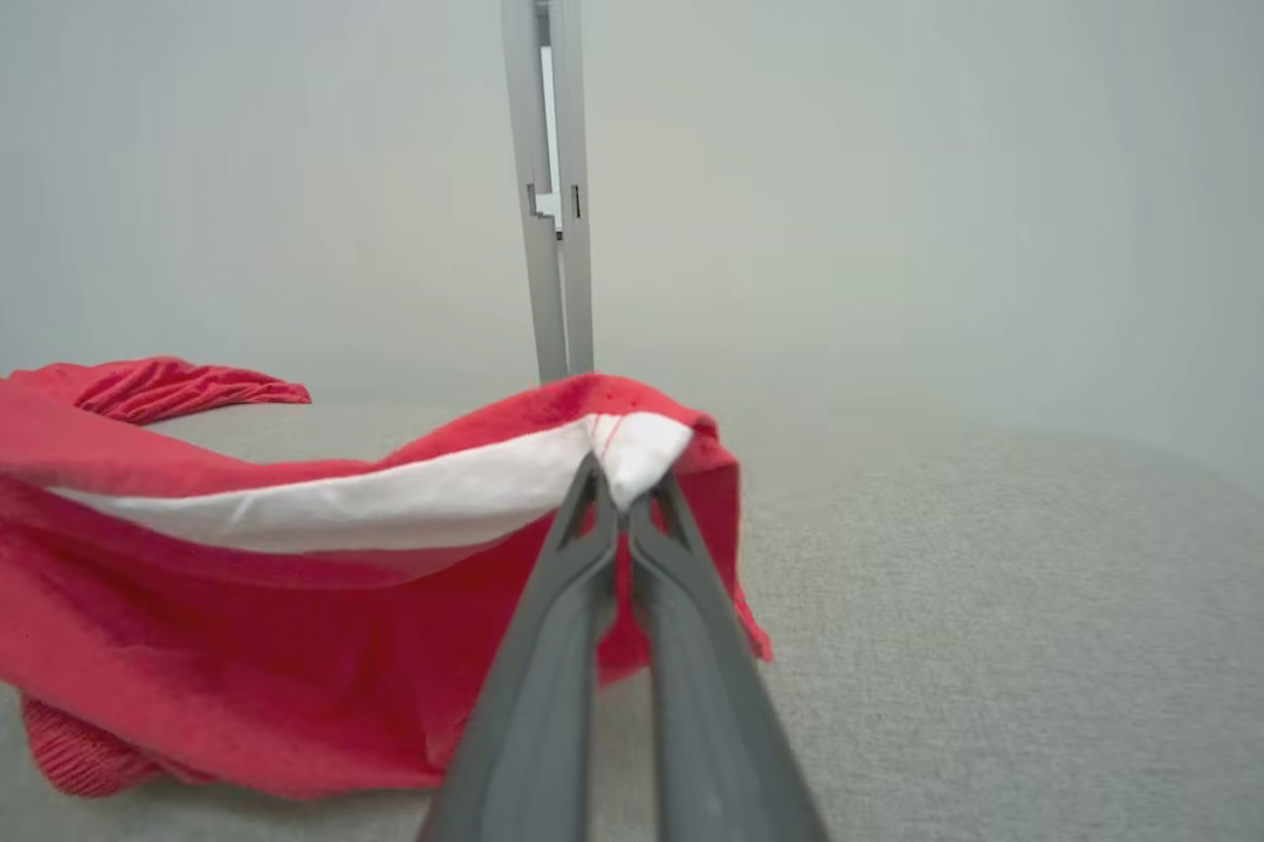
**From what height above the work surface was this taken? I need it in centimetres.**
The camera is 19.9 cm above the work surface.

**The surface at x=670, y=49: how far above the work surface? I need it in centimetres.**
The surface at x=670, y=49 is 26.8 cm above the work surface.

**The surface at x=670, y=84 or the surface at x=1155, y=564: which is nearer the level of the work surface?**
Of the surface at x=670, y=84 and the surface at x=1155, y=564, the surface at x=1155, y=564 is lower.

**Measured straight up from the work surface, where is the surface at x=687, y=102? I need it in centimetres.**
The surface at x=687, y=102 is 22.1 cm above the work surface.

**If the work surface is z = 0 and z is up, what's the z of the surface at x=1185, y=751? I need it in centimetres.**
Measured up from the work surface, the surface at x=1185, y=751 is at 0.0 cm.

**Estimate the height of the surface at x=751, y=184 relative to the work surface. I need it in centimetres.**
Relative to the work surface, the height of the surface at x=751, y=184 is 14.2 cm.

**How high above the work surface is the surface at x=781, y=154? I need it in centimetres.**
Relative to the work surface, the height of the surface at x=781, y=154 is 17.2 cm.

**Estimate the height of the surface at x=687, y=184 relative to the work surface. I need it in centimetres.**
Relative to the work surface, the height of the surface at x=687, y=184 is 14.0 cm.

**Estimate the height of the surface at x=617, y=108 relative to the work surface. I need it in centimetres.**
The surface at x=617, y=108 is 21.5 cm above the work surface.

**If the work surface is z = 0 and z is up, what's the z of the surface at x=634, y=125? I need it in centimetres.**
The surface at x=634, y=125 is 19.8 cm above the work surface.

